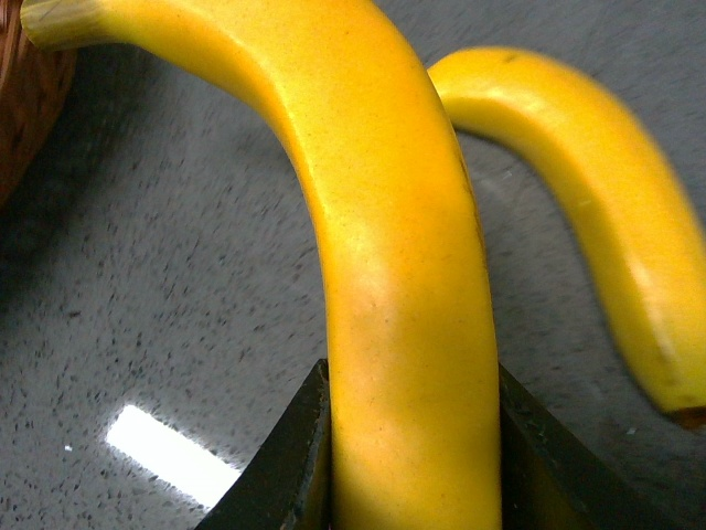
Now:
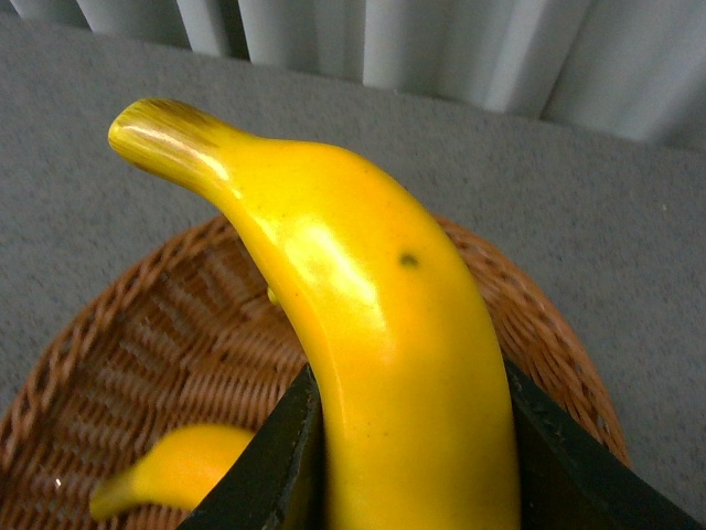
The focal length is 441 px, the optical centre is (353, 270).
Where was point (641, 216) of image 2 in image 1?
out of view
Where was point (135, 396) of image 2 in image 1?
out of view
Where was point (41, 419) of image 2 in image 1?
out of view
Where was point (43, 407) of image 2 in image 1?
out of view
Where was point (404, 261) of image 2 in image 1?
moved
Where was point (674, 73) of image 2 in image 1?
out of view
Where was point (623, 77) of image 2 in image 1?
out of view
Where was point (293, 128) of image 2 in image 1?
out of view
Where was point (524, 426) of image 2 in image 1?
on the gripper
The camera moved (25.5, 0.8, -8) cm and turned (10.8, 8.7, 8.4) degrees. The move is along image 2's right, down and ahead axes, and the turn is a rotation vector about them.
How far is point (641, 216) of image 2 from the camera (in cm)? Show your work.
Match in image 1: out of view, so can't triangulate
Estimated depth ≈ 32.8 cm
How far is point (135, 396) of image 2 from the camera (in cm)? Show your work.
Match in image 1: out of view, so can't triangulate
Estimated depth ≈ 22.5 cm
